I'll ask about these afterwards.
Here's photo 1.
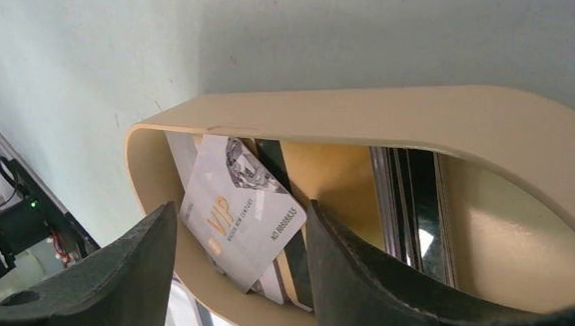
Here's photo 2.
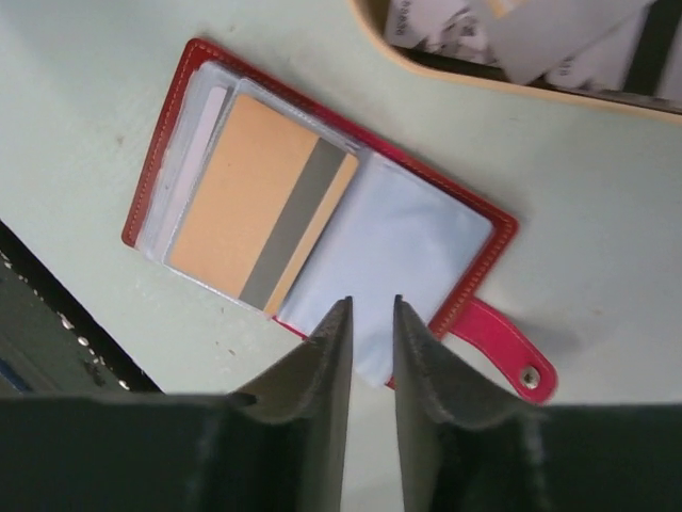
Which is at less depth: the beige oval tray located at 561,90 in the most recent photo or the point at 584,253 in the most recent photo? the beige oval tray located at 561,90 in the most recent photo
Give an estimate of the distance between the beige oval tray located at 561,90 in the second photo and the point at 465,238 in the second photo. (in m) 0.069 metres
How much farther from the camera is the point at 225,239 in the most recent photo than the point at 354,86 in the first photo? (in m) 0.059 metres
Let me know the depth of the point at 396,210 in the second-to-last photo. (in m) 0.133 metres
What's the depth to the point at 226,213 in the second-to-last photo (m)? 0.189 metres
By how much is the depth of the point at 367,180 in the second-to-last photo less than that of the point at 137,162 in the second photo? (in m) 0.093 metres
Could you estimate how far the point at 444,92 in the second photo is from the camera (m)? 0.183 metres
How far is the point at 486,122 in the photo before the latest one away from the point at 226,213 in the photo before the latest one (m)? 0.120 metres
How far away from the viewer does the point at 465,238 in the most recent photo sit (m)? 0.195 metres
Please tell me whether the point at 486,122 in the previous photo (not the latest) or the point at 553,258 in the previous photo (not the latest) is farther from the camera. the point at 553,258 in the previous photo (not the latest)
